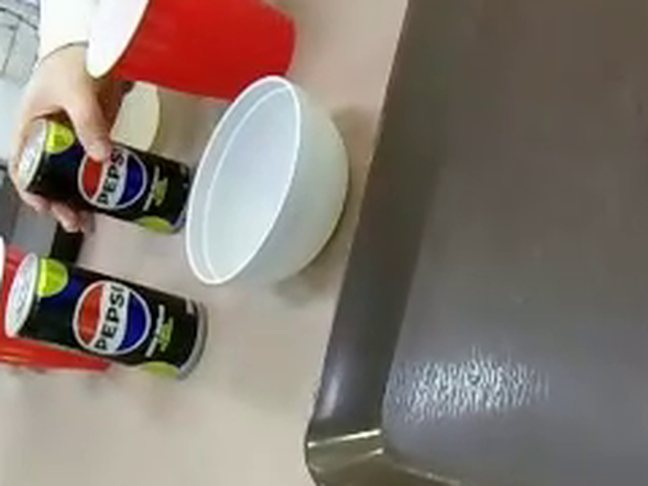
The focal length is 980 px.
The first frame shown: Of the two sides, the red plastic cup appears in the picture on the left.
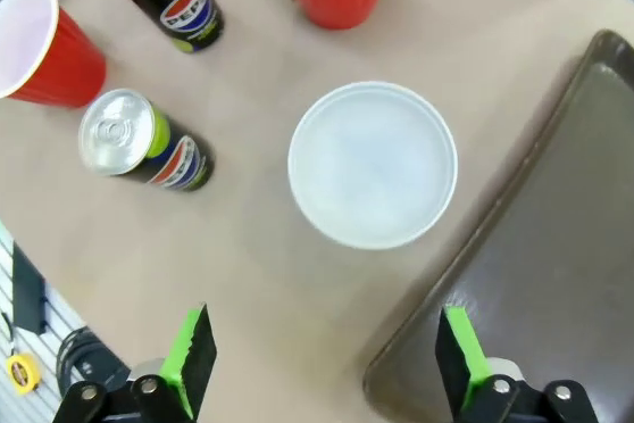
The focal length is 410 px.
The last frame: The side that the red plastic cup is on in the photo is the left.
